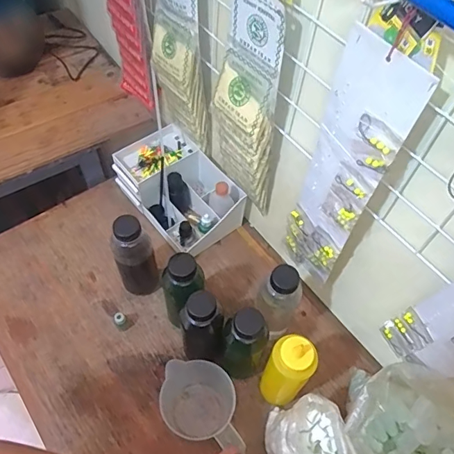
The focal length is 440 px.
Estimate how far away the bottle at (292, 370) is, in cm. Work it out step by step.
Opposite edges: (308, 339), (265, 400)
True size ≈ 10.8 cm
Size in pixels = √((308 − 265)² + (400 − 339)²) = 75 px
Distance = focal length × true size / size in pixels = 440 × 10.8 / 75 = 63.4 cm
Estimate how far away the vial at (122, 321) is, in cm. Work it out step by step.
Opposite edges: (121, 312), (121, 330)
True size ≈ 3.0 cm
Size in pixels = 330 − 312 = 18 px
Distance = focal length × true size / size in pixels = 440 × 3.0 / 18 = 73.3 cm
